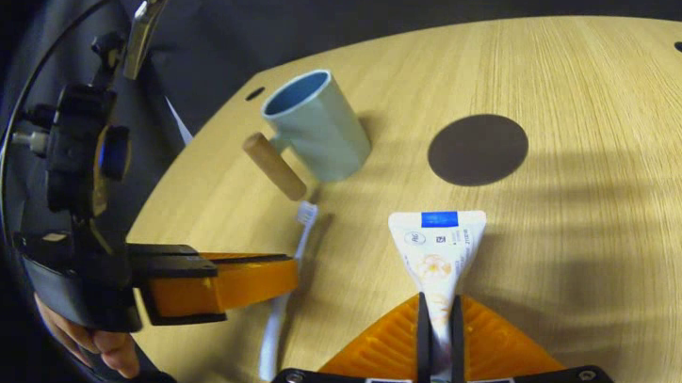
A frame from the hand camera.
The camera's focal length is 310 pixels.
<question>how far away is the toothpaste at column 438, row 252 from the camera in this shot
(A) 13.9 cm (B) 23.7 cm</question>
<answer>(A)</answer>
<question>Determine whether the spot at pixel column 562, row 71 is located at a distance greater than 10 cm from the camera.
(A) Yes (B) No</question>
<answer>(A)</answer>
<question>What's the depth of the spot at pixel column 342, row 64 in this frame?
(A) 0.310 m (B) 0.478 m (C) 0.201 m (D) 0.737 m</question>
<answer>(B)</answer>
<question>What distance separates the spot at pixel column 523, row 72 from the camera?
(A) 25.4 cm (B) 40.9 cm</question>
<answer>(A)</answer>
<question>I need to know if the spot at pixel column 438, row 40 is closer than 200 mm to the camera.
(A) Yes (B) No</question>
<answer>(B)</answer>
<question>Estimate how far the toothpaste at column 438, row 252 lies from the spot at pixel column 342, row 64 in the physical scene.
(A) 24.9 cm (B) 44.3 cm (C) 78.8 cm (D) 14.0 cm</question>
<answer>(B)</answer>
